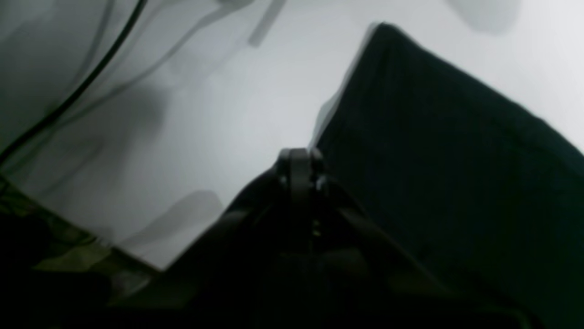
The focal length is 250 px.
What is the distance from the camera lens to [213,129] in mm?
237

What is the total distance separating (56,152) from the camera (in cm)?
21.9

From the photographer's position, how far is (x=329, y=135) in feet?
0.801

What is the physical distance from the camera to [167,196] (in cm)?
22.0

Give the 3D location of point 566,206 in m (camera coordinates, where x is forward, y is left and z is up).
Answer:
(0.257, -0.286, -0.041)

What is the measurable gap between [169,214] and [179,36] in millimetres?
178

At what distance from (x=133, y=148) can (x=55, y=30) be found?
151 mm

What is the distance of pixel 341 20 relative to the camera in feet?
0.903

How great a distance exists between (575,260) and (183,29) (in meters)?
0.467

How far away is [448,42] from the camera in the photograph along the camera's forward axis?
0.283 meters

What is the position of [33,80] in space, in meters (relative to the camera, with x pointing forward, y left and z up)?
(0.230, 0.251, 0.082)

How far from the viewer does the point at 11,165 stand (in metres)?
0.214

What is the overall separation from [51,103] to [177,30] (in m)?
0.136

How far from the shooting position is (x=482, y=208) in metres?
0.251

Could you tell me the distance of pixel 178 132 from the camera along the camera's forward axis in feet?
0.765

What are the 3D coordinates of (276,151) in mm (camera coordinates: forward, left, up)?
(238, 20, 15)

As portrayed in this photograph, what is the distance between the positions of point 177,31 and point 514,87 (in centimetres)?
37.3

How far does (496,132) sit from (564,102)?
0.097 m
